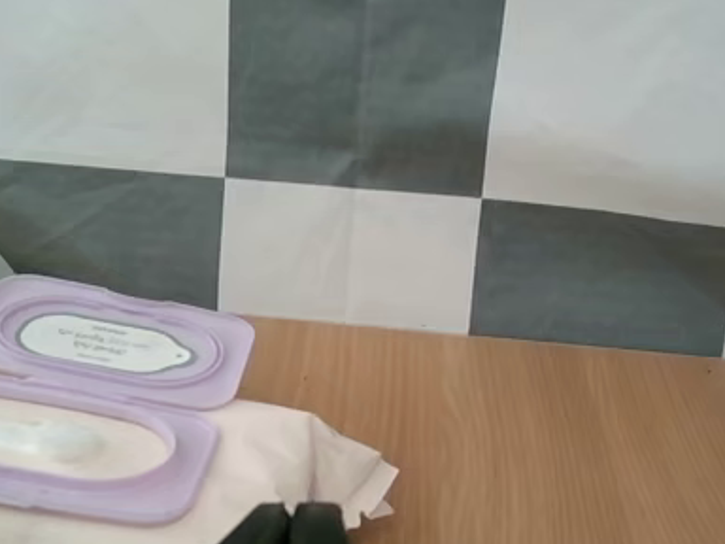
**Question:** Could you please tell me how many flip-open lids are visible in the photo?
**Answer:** There is one flip-open lid.

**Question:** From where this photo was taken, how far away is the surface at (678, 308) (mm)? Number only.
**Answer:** 437

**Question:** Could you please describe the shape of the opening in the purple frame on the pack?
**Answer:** The opening is a rounded oval.

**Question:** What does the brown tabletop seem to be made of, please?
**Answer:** Wood or wood-look laminate

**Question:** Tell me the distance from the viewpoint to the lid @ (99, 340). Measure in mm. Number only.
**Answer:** 295

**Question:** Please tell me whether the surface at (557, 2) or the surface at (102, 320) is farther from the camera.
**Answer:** surface at (557, 2)

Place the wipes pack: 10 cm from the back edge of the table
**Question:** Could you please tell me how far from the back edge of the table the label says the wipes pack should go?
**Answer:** The label says it should go 10 cm from the back edge.

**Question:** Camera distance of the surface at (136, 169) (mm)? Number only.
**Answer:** 456

